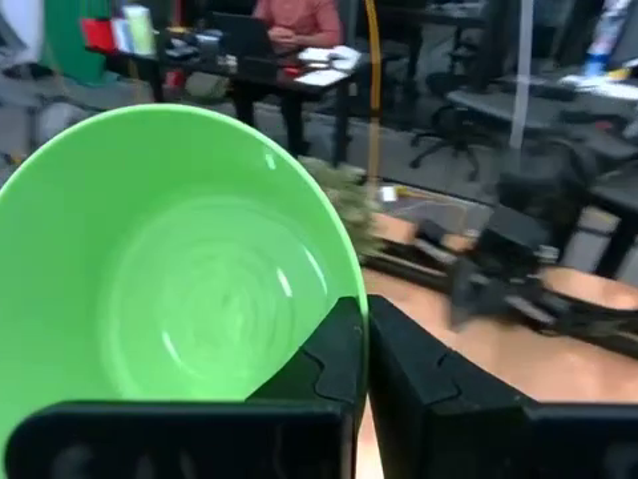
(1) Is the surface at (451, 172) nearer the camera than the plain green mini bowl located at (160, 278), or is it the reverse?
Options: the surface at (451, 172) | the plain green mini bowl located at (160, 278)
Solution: the plain green mini bowl located at (160, 278)
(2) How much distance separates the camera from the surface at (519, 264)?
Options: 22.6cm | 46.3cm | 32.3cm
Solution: 46.3cm
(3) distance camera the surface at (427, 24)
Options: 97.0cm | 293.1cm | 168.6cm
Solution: 293.1cm
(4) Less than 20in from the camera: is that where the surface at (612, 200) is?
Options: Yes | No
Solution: No
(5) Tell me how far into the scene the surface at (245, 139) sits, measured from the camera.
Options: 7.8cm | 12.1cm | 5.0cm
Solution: 12.1cm
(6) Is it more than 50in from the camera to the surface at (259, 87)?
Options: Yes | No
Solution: Yes
